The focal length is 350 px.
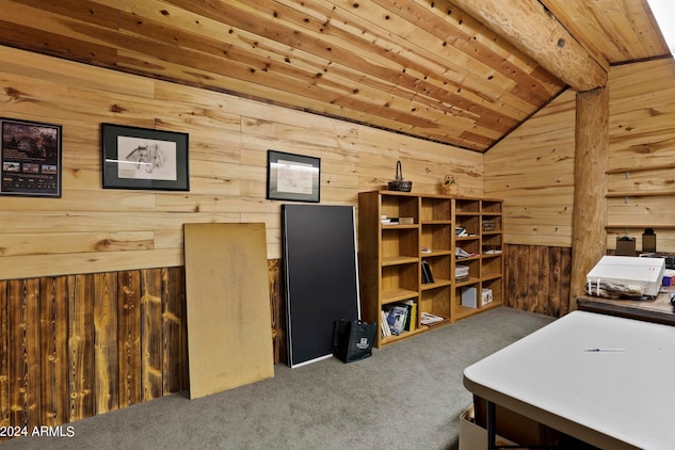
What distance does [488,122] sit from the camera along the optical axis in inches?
167

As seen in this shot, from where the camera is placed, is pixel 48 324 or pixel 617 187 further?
pixel 617 187

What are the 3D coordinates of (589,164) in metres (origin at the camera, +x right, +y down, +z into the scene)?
(2.78, -0.67, 3.85)

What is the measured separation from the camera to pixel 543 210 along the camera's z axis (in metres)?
4.29

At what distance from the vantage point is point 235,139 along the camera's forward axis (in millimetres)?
2684

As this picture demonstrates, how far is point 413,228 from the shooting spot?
3575mm

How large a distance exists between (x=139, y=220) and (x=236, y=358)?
3.82 feet

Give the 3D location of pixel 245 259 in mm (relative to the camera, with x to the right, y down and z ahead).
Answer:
(-691, 261, 2639)

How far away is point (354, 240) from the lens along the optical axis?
3236 millimetres

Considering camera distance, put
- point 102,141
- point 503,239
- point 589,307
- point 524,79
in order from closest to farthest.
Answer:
point 589,307 < point 102,141 < point 524,79 < point 503,239

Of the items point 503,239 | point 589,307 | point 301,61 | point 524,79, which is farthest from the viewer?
point 503,239

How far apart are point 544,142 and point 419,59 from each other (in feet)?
7.57

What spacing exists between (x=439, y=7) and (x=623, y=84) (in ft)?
8.47

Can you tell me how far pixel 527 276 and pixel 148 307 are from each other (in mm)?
4235

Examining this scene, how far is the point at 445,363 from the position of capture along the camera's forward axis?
2879mm

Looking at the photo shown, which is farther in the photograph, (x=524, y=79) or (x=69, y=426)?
(x=524, y=79)

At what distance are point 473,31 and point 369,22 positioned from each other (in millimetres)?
983

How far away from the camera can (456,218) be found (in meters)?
4.51

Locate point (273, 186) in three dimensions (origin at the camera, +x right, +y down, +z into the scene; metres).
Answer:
(-0.52, -0.32, 2.87)

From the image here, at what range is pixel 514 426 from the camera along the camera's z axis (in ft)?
3.70

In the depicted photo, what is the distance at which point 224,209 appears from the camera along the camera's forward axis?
8.68 ft

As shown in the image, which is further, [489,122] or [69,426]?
[489,122]

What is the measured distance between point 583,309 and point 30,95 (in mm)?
3203
